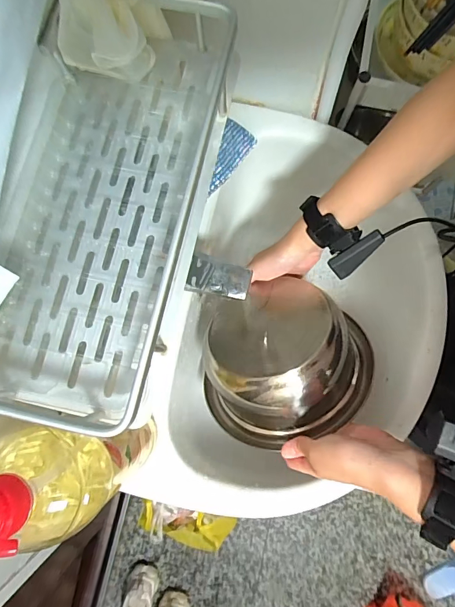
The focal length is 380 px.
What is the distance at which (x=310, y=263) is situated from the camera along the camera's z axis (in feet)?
1.55

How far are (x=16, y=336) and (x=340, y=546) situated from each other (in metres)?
1.37

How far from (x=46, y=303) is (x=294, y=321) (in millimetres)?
287

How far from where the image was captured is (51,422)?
23.4 cm

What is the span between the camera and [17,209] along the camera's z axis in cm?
29.3

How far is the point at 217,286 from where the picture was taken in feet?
1.33

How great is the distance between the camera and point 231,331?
0.51 meters

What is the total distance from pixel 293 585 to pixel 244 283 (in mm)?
1360

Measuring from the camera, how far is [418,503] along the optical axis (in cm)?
31.8

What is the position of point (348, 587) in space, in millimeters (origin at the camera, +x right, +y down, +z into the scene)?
(407, 949, 1327)

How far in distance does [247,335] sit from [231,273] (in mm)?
131

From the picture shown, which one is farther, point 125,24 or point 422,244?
point 422,244

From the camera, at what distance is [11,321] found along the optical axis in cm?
28.8

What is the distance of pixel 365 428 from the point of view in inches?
15.33

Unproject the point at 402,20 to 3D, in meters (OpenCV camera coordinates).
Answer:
(0.220, -0.356, 0.453)

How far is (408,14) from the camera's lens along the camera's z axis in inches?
17.89

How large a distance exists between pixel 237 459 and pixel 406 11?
23.72 inches

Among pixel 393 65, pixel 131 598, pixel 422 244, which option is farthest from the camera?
pixel 131 598

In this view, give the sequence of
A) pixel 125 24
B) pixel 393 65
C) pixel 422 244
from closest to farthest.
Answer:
pixel 125 24 → pixel 422 244 → pixel 393 65

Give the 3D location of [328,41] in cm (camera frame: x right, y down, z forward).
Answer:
(10.8, -28.0, 38.7)

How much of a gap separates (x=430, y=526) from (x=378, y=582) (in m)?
1.33

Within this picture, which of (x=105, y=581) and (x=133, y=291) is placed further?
(x=105, y=581)
